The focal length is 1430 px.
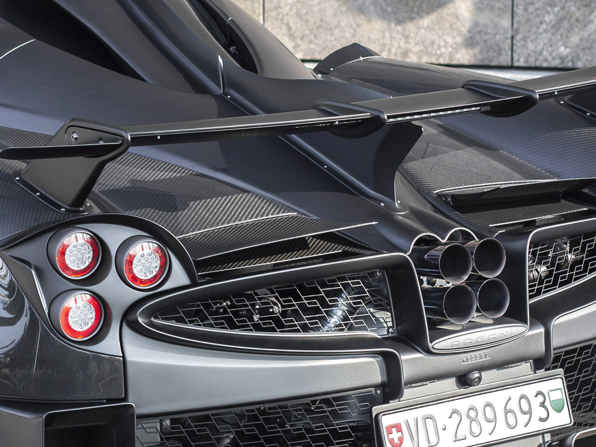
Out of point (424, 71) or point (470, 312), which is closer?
point (470, 312)

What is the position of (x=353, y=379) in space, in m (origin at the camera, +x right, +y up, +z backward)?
(0.11, -0.31, -2.91)

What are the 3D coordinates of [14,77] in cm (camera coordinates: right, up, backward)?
(-74, 38, -369)

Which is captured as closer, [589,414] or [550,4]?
[589,414]

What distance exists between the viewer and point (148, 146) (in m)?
3.13

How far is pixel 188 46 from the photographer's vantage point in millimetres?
3809

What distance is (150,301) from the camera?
9.18 feet

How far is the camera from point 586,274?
3344mm

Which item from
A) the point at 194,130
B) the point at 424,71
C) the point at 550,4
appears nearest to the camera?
the point at 194,130

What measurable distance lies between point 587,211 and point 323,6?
669 centimetres

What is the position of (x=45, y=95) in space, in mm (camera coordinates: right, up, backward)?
(-649, 330, -3628)

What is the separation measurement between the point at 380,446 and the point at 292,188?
61 centimetres

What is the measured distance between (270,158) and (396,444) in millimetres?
746

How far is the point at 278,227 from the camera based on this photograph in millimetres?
3019

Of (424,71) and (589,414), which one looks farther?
(424,71)

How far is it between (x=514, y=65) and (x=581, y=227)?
6.79 metres

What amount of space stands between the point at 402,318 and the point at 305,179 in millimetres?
434

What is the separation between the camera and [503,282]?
310 cm

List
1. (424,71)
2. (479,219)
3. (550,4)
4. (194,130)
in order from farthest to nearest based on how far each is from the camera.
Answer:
(550,4), (424,71), (479,219), (194,130)

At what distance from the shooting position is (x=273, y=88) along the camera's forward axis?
3.66 meters

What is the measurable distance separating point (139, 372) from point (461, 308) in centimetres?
70

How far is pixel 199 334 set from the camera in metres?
2.85

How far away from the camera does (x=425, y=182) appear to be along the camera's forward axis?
10.9 ft
